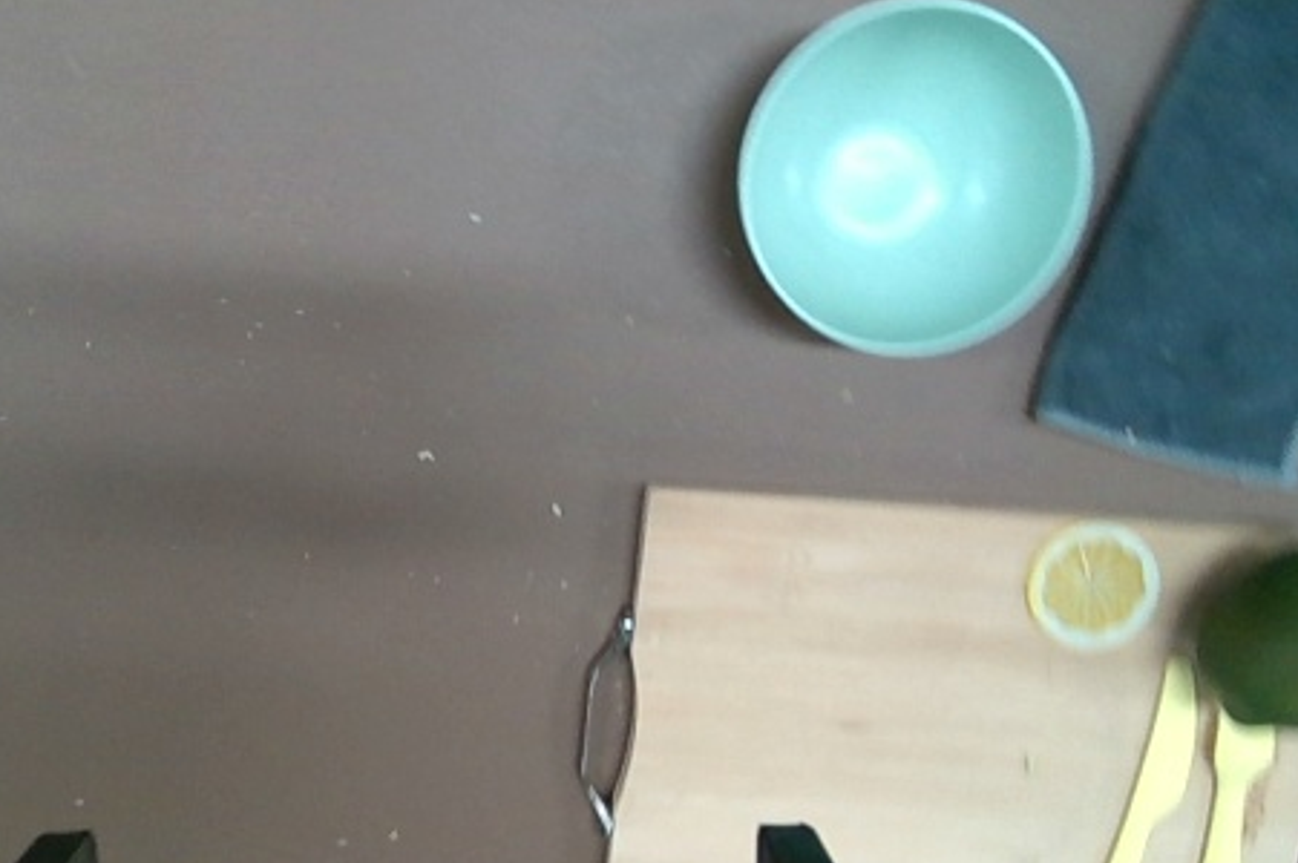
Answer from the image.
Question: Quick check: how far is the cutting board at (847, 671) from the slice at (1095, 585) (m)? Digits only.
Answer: 0.117

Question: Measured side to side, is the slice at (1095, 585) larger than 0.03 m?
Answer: Yes.

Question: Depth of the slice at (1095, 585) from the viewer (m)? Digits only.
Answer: 0.499

